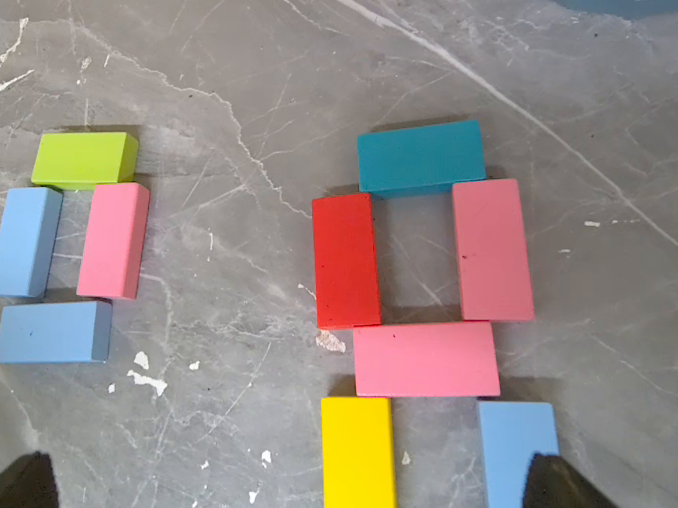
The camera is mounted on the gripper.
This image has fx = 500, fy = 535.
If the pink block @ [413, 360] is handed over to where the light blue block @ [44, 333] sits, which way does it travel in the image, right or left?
left
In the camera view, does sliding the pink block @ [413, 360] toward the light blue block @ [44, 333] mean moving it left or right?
left
